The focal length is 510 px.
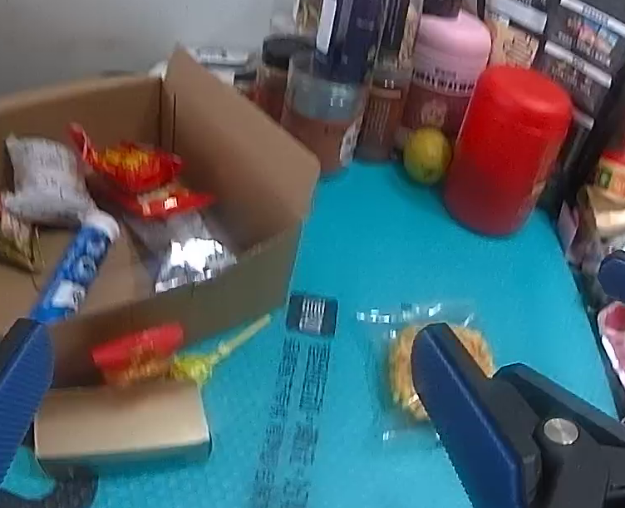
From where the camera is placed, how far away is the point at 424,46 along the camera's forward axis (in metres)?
0.489

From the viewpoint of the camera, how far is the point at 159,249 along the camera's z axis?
378 millimetres

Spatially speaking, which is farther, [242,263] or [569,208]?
[569,208]

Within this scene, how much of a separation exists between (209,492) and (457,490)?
15.9 centimetres

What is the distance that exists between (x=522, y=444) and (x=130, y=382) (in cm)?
24.8

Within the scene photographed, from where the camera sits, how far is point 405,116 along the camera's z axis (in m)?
0.546

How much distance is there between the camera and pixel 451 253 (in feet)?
1.552

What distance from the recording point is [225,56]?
0.595 m

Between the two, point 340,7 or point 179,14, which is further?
point 179,14

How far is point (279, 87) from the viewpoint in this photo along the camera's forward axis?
0.514 meters

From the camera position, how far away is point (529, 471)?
71 mm

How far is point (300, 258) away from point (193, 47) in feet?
1.196

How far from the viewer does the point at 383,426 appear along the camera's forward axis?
334mm

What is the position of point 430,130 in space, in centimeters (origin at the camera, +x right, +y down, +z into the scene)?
(13.0, -12.8, 52.8)

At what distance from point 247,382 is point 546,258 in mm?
328

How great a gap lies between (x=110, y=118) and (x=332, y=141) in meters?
0.213

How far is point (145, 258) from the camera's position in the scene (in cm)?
39.3

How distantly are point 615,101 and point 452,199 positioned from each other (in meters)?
0.199

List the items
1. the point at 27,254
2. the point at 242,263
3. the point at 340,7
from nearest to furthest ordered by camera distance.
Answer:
the point at 242,263 → the point at 27,254 → the point at 340,7

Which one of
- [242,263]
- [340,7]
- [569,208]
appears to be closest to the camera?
[242,263]

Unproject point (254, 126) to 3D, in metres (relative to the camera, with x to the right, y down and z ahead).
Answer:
(-0.041, -0.093, 0.363)

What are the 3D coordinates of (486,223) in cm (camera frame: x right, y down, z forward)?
(17.5, -2.6, 48.9)
